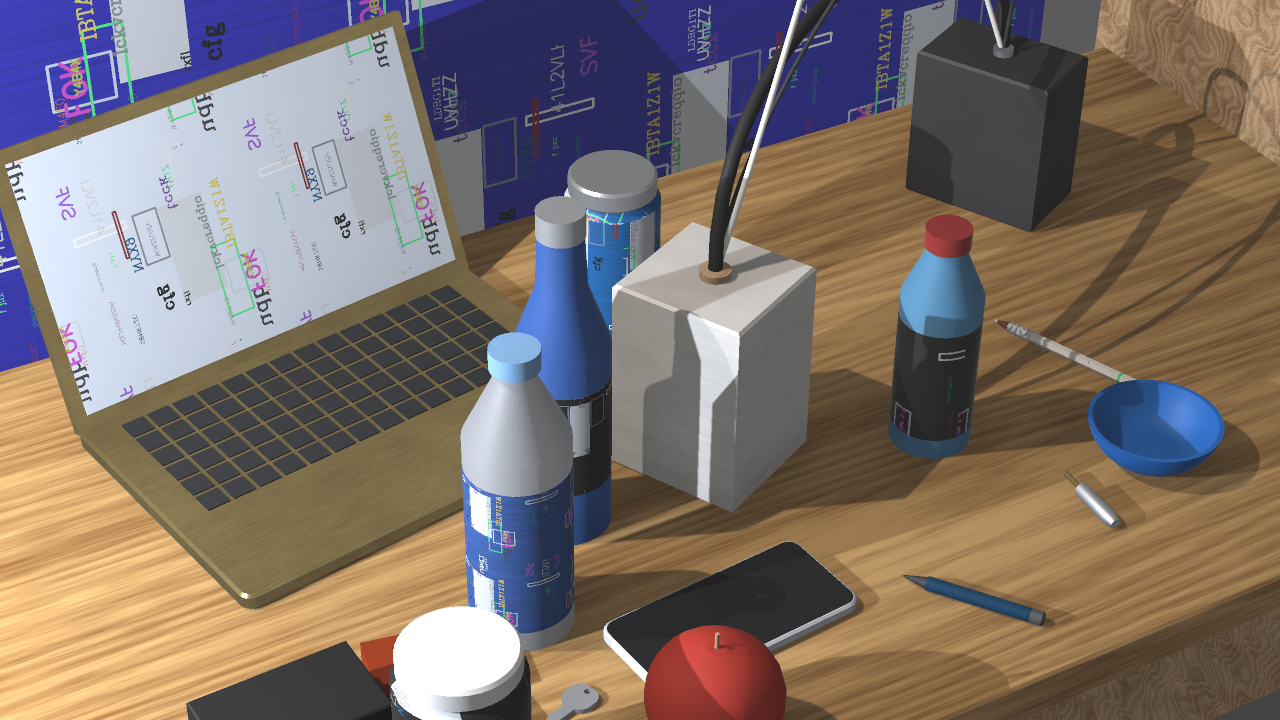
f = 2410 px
(1) What's the depth of the plug near [1094, 502] in this frame?
Solution: 1.54 m from the camera.
(2) For the pencil near [1064, 352] and pixel [498, 444], whose distance to the camera is larger?
Solution: Probably the pencil near [1064, 352].
(3) Along the viewing direction, how far away is the laptop near [263, 305]?
Solution: Maybe 1.65 m.
(4) Tell me how far into the scene pixel [1096, 643] sits, measured from the camera.
Solution: 1.45 m, roughly.
(5) quick q: the jar near [460, 668] farther from cam than pixel [730, 386]?
Solution: no
(6) How far from the camera would you say pixel [287, 458] is?
Solution: Its depth is about 1.56 m.
